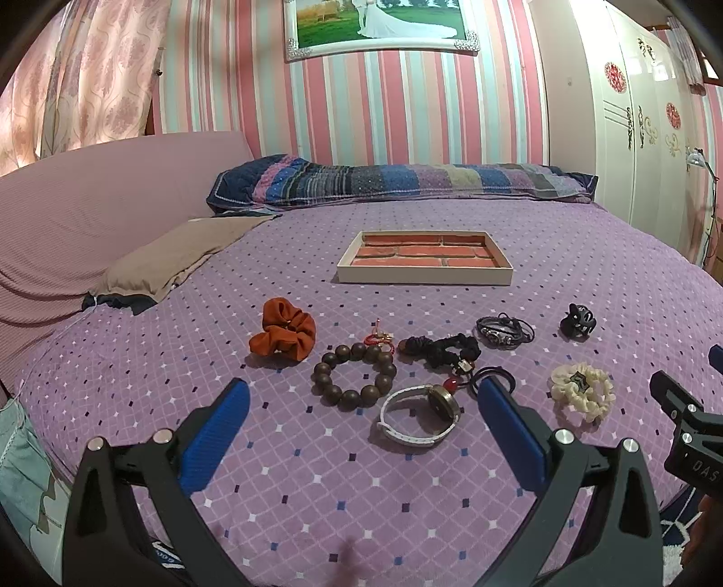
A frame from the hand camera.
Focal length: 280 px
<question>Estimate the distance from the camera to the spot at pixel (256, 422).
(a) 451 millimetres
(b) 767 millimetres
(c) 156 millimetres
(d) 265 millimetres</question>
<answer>d</answer>
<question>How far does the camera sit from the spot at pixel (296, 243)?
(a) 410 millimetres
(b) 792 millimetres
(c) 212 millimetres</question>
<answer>b</answer>
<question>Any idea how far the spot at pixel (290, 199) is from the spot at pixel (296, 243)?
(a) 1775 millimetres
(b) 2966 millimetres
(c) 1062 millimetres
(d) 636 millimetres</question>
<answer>d</answer>
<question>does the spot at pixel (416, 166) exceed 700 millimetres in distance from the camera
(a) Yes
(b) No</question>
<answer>a</answer>
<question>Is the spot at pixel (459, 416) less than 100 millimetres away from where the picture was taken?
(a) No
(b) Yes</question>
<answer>a</answer>
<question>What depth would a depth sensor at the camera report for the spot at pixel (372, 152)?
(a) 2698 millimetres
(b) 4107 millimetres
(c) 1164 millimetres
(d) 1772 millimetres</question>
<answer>d</answer>
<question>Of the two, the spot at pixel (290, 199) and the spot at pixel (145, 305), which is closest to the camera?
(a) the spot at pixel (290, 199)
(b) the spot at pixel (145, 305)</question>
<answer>b</answer>
